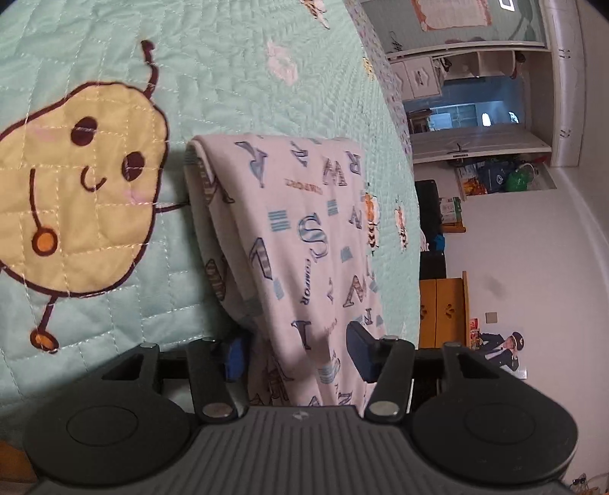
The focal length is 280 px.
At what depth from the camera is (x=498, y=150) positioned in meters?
2.080

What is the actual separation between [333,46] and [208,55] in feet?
1.186

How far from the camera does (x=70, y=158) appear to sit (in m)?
0.074

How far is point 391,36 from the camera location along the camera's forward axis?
5.673 ft

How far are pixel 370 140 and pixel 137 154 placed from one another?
0.489 metres

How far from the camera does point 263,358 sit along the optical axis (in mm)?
140

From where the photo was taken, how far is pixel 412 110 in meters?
4.182

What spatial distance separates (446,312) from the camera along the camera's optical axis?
1.367 m

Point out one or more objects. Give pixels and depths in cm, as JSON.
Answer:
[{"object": "mint quilted bedspread", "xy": [213, 76], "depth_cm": 14.3}, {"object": "white garment", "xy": [301, 244], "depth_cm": 14.9}, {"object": "orange cabinet", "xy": [443, 312], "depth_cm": 137.4}]

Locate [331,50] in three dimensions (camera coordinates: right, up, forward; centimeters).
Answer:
(5.0, 33.7, 36.8)

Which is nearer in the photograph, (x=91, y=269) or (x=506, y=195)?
(x=91, y=269)

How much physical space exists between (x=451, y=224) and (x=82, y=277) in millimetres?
2584

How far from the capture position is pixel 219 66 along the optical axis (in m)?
0.147

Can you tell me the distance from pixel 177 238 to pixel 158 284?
0.024m

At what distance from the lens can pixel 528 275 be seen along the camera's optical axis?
169.1cm

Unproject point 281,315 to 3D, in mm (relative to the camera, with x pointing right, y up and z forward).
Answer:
(-9, -27, 133)

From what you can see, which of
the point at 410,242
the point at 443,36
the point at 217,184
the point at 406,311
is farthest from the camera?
the point at 443,36

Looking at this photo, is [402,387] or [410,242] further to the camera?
[410,242]
